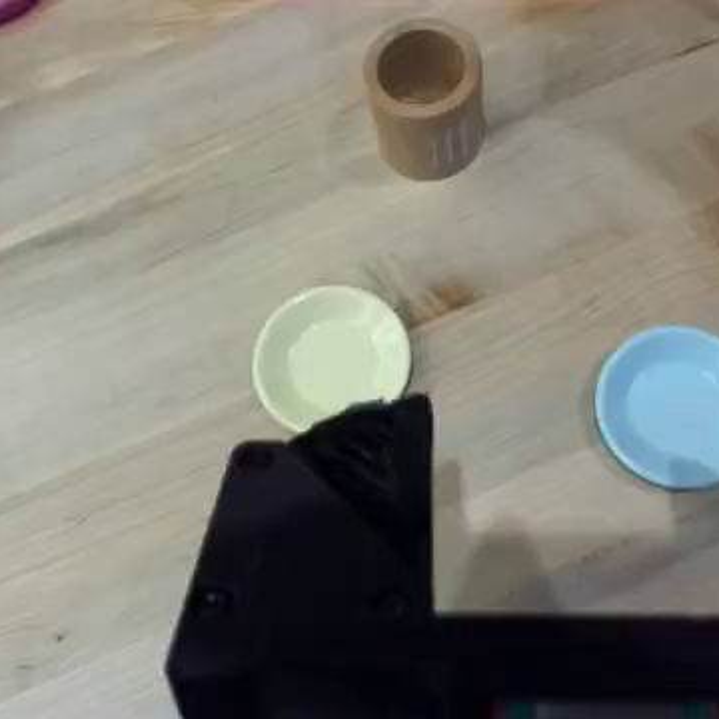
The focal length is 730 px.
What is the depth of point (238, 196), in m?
0.404
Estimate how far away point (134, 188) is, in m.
0.410
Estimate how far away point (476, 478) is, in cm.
35.3
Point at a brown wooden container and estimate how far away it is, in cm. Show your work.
Pixel: (422, 68)
Opposite edges: (371, 101), (481, 96)
Size in pixels = √((481 - 371)² + (101 - 96)²) = 110 px
Real size ≈ 5.3 cm
Distance from the camera = focal length · real size / size in pixels = 730 · 5.3 / 110 = 35.2 cm
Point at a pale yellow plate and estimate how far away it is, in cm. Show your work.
Pixel: (332, 346)
Opposite edges: (254, 377), (403, 326)
Size in pixels = √((403 - 254)² + (377 - 326)²) = 157 px
Real size ≈ 7.9 cm
Distance from the camera = focal length · real size / size in pixels = 730 · 7.9 / 157 = 36.7 cm
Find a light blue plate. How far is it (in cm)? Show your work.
Pixel: (678, 386)
Opposite edges: (680, 328), (680, 488)
Size in pixels = 488 - 328 = 160 px
Real size ≈ 7.7 cm
Distance from the camera = focal length · real size / size in pixels = 730 · 7.7 / 160 = 35.1 cm
